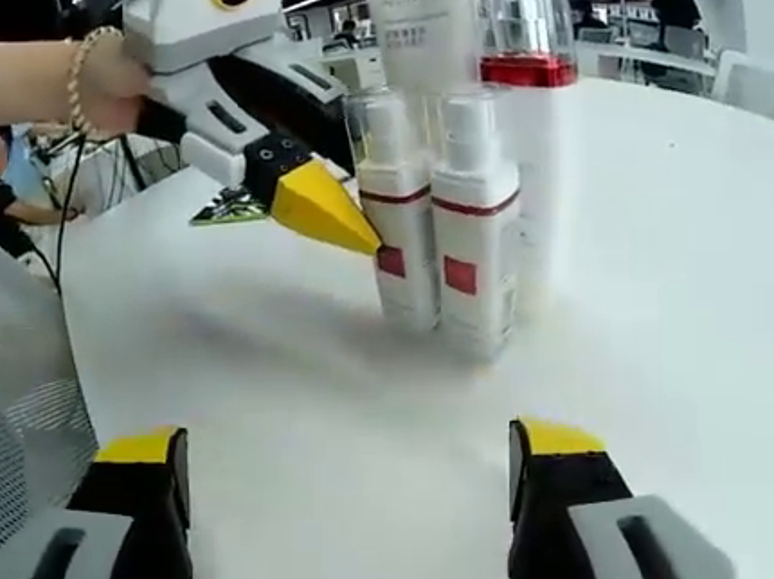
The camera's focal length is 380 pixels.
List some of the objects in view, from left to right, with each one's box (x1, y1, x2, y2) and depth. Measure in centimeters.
- beaded bracelet: [67, 25, 122, 135], 17.8 cm
- white squeeze tube: [346, 90, 439, 331], 14.2 cm
- white squeeze tube: [430, 90, 520, 360], 12.1 cm

